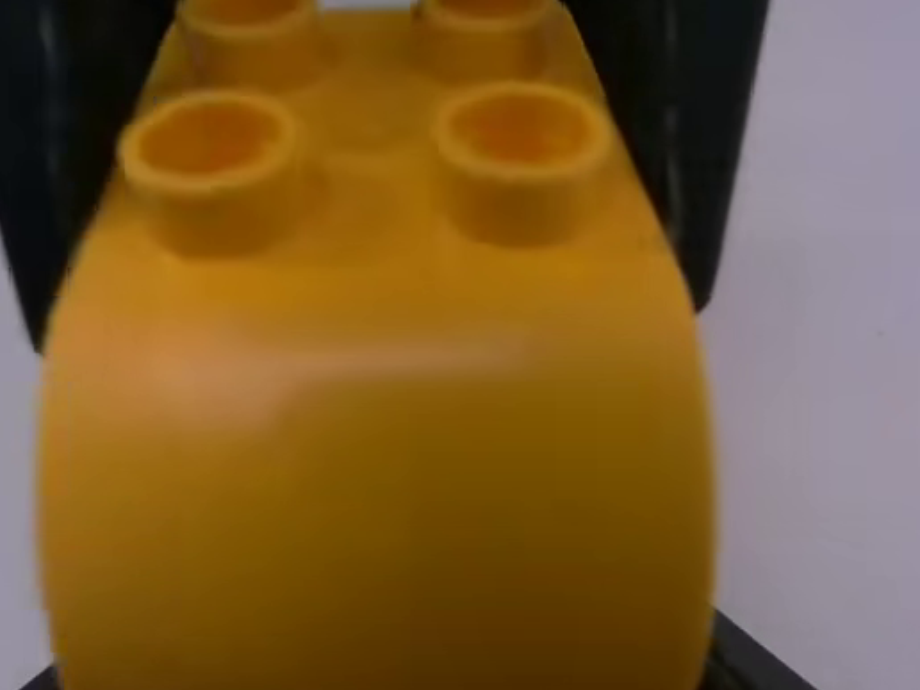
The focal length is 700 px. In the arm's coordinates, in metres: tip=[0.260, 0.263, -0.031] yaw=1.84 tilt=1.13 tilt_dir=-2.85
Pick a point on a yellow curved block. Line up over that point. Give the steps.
Yellow curved block: at (377, 530)
Spot straight below the gripper: (417, 617)
Error right in the picture ≈ 0.001 m
Error up in the picture ≈ -0.016 m (measured in the arm's xy plane; from this camera angle, the point appears above the landing spot)
Picture right, in the arm's axes = (cos(yaw), sin(yaw)) = (cos(1.84), sin(1.84)) = (-0.266, 0.964)
Picture up, in the arm's axes = (-sin(yaw), cos(yaw)) = (-0.964, -0.266)
Move = error right × picture right + error up × picture up = 0.001 × (-0.266, 0.964) + (-0.016) × (-0.964, -0.266) = (0.015, 0.005) m
New position = tip + move = (0.260, 0.263) + (0.015, 0.005) = (0.275, 0.268) m
Length of the move = √(0.015² + 0.005²) = 0.016 m
Lined up before the move (within 0.02 m)? 0.016 < 0.02, so yes
